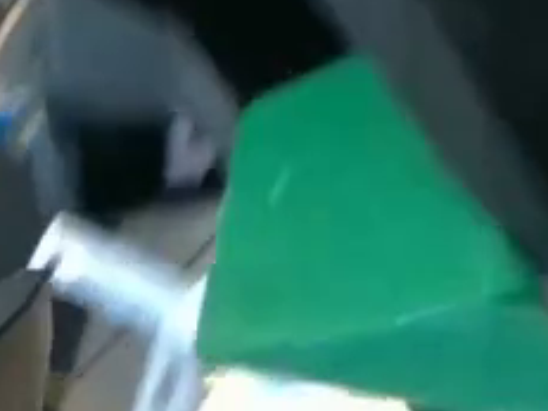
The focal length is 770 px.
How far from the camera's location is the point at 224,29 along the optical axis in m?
0.101

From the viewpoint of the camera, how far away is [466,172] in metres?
0.055

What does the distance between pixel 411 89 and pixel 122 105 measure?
0.067 m

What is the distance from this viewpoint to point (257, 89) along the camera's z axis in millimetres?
96

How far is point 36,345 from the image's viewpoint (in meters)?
0.094

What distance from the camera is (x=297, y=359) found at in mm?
64

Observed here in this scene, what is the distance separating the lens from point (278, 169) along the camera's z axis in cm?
7.1

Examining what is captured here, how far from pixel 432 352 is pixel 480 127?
0.060 ft

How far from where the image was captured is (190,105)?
0.101 m

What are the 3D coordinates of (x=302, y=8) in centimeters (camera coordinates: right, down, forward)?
(0.4, -2.7, 10.6)

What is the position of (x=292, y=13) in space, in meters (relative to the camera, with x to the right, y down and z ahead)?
(0.002, -0.026, 0.105)

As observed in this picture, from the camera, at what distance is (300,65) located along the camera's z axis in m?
0.100

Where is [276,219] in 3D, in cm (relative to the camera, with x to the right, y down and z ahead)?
(0.0, 0.1, 6.9)

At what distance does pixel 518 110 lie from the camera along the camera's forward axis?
51 mm
